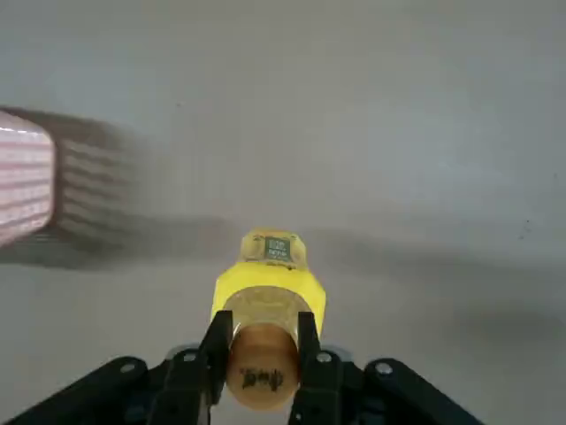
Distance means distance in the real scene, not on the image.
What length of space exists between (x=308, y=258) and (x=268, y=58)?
0.963 ft

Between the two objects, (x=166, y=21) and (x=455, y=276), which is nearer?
(x=166, y=21)

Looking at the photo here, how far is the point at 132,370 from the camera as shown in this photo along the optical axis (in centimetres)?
10.4

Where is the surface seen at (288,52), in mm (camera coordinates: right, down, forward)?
(6, -230, 477)

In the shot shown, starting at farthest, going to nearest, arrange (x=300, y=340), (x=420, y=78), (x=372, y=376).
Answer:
(x=420, y=78) → (x=300, y=340) → (x=372, y=376)

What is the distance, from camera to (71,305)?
0.507 metres

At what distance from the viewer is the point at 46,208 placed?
47.9 centimetres

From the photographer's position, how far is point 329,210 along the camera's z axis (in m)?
0.515

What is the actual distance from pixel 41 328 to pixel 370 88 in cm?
60.2

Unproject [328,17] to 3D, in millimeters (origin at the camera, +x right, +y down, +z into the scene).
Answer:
(61, -278, 474)

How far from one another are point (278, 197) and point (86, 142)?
279 mm

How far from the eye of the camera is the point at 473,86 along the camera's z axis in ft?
1.648

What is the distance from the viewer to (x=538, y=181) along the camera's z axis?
1.746 feet

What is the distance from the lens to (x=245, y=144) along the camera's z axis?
0.492 m

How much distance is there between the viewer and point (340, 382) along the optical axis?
9.7 cm

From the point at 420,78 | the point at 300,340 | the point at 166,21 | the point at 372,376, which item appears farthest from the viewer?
the point at 420,78

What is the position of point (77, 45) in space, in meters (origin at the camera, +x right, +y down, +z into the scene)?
(-0.278, -0.231, 0.456)

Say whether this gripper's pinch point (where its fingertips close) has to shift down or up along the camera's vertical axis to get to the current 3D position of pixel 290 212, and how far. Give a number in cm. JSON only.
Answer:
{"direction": "up", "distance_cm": 5.9}

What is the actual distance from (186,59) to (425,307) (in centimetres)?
51.8

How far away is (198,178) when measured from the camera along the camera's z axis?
494 mm

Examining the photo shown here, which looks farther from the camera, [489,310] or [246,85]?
[489,310]

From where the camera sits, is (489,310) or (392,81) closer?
(392,81)

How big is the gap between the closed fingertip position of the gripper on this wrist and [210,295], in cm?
38.6

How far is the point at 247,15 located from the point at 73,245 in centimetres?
40.7

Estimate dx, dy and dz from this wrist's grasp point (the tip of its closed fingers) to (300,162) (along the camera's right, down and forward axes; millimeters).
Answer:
(31, -131, 345)

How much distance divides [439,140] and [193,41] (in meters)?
0.381

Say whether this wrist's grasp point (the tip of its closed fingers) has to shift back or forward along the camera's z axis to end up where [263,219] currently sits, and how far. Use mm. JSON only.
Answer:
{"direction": "forward", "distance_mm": 353}
